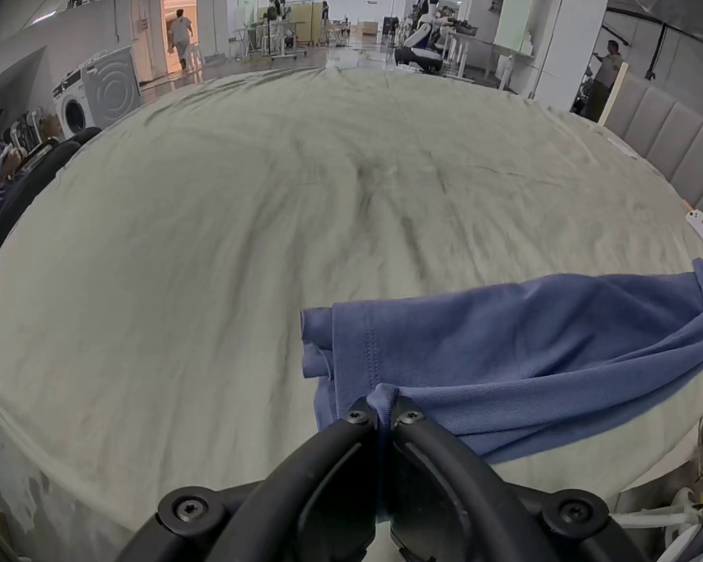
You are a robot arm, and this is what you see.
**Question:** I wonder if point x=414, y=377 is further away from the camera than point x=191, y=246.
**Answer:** Nope.

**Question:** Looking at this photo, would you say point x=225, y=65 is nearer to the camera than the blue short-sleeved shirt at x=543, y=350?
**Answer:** Nope.

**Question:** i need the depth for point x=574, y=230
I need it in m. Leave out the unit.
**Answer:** 0.249

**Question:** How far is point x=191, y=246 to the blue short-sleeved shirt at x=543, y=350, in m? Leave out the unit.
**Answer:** 0.288

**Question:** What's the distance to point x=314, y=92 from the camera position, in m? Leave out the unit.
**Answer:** 0.526

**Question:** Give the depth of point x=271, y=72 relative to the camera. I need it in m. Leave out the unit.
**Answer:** 0.739

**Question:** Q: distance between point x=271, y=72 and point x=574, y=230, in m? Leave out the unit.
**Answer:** 0.993

